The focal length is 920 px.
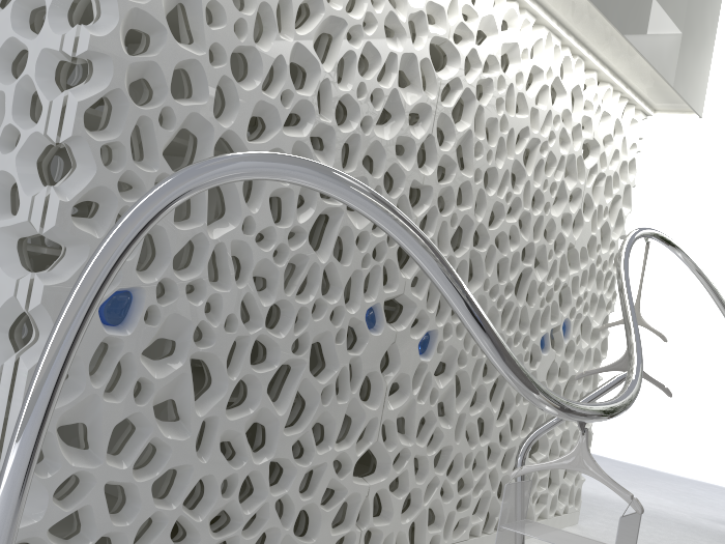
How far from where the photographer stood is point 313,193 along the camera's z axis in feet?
12.3

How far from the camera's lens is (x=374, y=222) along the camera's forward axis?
6.58ft

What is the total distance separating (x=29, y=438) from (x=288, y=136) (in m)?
2.04

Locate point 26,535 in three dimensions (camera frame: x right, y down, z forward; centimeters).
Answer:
(-103, 80, 280)

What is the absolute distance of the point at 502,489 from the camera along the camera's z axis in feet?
18.9

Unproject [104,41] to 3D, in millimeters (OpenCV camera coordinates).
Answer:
(-787, -700, 2802)

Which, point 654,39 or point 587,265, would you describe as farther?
point 587,265

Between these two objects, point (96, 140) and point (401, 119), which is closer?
point (96, 140)

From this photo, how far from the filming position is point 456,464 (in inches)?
204

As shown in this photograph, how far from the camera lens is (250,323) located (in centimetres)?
358

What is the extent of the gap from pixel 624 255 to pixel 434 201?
103cm

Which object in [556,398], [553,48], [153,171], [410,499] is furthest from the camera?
[553,48]

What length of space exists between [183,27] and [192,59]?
142mm

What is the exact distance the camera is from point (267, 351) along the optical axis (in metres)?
3.70

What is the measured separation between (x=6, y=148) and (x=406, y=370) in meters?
2.26

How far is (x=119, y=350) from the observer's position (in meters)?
3.02

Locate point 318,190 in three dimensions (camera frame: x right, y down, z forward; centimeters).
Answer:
(-9, -17, 193)

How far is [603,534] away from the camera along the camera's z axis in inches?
262

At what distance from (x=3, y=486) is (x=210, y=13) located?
6.80ft

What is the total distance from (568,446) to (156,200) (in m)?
5.25

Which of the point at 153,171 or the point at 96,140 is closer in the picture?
the point at 96,140

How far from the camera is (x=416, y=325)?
4.64m

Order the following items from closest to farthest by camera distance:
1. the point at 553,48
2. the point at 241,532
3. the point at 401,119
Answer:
the point at 241,532 → the point at 401,119 → the point at 553,48
